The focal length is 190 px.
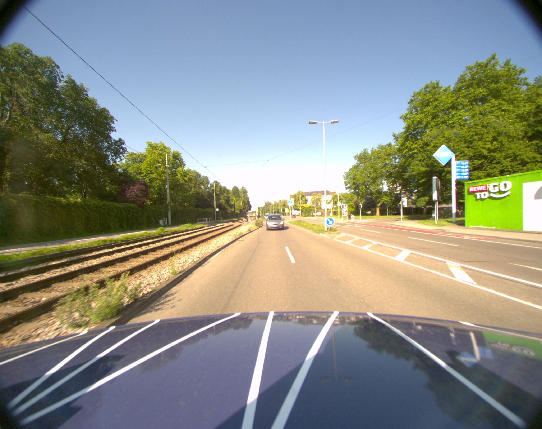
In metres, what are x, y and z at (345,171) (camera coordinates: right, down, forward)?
(20.78, -12.85, 53.76)

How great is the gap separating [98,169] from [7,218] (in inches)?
505

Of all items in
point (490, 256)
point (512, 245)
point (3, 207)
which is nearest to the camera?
point (490, 256)

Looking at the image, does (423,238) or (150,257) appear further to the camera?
(423,238)

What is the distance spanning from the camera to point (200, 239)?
46.8 feet

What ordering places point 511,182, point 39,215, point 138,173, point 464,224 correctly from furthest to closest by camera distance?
1. point 138,173
2. point 464,224
3. point 511,182
4. point 39,215

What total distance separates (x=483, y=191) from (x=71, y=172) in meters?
37.7

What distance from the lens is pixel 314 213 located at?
7773 centimetres

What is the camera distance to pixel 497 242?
1018 cm

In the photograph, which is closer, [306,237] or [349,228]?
[306,237]

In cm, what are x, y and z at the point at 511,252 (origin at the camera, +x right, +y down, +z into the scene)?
(938, 140, 744)

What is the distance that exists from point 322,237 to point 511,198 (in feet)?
42.9

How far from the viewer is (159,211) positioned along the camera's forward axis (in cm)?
2543

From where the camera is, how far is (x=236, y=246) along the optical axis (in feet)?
33.3

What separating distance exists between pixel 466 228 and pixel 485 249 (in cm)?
991

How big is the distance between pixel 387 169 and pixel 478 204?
43444mm

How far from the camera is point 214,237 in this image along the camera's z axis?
14142mm

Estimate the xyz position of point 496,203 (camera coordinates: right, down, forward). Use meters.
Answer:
(16.28, -0.96, 13.78)

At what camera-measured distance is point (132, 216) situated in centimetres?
2047

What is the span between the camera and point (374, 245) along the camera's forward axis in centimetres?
918

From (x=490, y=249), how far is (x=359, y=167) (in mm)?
50431

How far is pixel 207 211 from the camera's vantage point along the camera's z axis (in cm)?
4641
